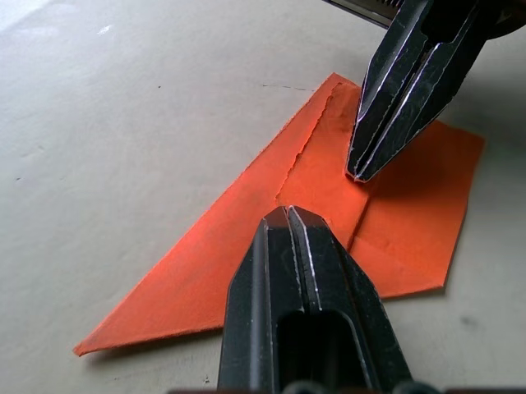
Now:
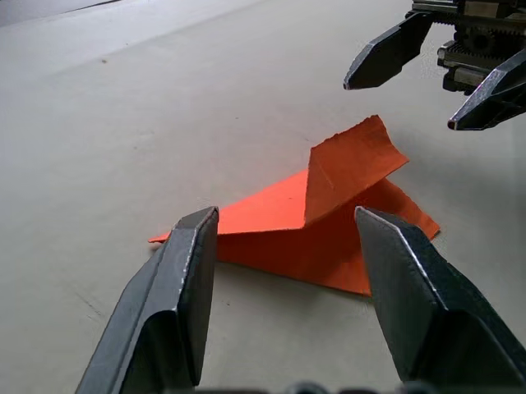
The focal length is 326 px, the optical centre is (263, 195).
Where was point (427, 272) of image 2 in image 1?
on the gripper
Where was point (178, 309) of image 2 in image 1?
on the gripper
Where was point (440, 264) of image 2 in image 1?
on the gripper
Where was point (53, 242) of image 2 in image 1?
out of view
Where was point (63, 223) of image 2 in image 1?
out of view
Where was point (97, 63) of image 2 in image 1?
out of view
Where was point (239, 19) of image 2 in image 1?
out of view
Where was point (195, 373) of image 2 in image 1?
on the gripper
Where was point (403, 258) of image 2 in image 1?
on the gripper
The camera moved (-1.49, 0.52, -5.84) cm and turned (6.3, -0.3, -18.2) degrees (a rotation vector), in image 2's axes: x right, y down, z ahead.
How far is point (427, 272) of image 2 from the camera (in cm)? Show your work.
In image 1: it moves with the camera, so can't triangulate
Estimated depth: about 6.5 cm
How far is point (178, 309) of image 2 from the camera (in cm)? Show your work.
In image 1: it moves with the camera, so can't triangulate
Estimated depth: about 6.0 cm
